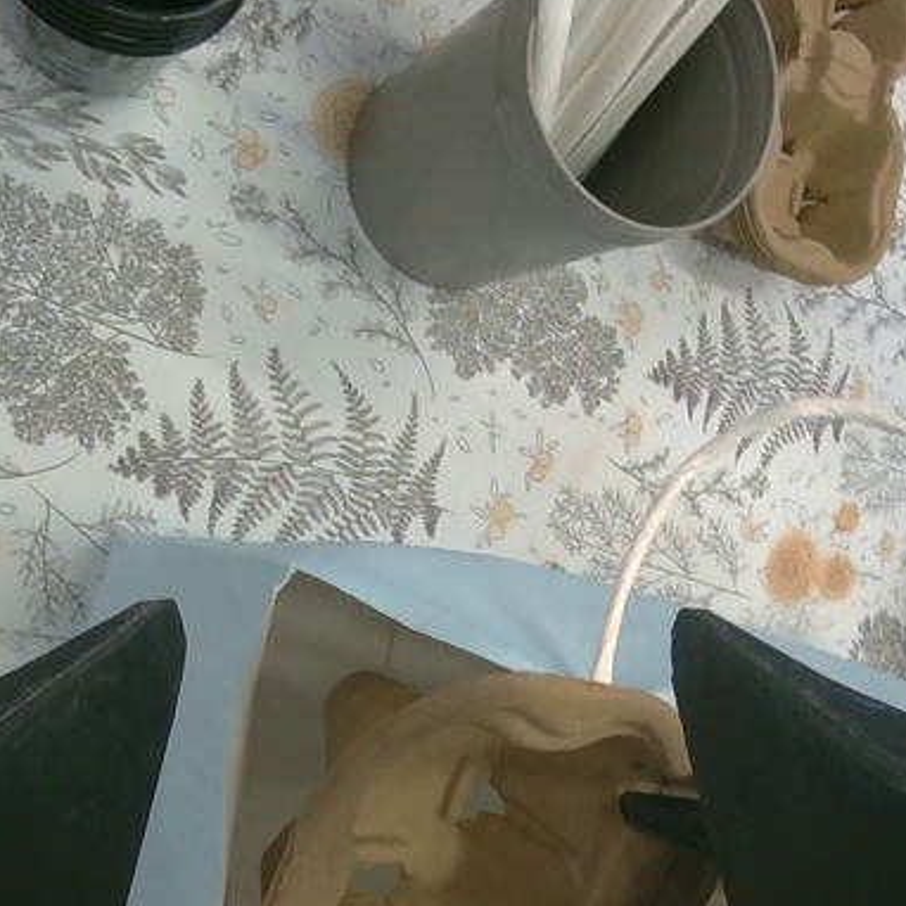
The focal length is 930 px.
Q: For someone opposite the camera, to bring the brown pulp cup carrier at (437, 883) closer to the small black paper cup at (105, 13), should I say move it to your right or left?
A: Right.
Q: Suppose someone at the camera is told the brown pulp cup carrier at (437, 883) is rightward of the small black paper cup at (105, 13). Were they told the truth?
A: Yes.
